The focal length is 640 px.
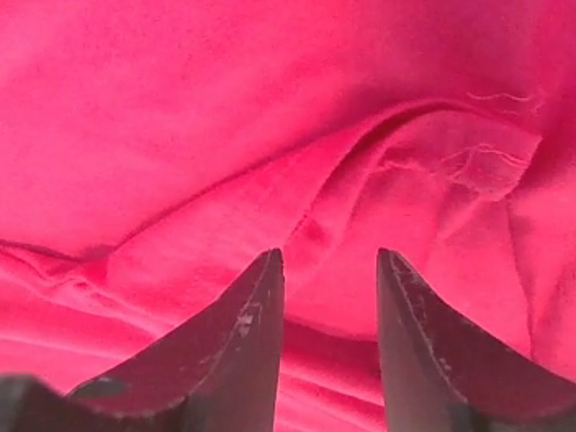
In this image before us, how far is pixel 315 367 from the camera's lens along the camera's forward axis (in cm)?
22.5

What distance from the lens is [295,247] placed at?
20.6 cm

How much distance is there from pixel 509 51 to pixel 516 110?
15 millimetres

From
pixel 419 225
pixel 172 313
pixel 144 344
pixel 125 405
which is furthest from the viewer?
pixel 144 344

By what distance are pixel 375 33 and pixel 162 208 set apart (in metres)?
0.101

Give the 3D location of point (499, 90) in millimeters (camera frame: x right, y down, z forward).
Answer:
(51, -30, 151)

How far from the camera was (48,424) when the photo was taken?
37 millimetres

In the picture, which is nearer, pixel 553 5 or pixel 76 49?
pixel 553 5

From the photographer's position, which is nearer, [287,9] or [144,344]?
[287,9]

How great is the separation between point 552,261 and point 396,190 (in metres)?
0.047

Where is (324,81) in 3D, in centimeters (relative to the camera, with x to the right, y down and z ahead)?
(1.0, -3.6, 16.8)

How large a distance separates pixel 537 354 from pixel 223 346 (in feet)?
0.453

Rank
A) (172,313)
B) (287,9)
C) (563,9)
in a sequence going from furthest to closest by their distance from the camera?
1. (172,313)
2. (287,9)
3. (563,9)

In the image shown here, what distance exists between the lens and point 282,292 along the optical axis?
0.441ft

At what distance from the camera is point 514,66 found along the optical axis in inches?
5.79

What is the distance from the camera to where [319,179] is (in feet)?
0.599

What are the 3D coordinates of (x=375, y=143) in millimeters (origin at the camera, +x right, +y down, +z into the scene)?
(24, -19, 169)

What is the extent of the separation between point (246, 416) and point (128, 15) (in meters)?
0.129

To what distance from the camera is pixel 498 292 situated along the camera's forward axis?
0.616 ft

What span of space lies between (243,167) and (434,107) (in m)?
0.064

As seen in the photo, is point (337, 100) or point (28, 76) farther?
point (28, 76)

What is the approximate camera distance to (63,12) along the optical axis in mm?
185

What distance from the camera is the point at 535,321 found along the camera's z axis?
0.625 feet
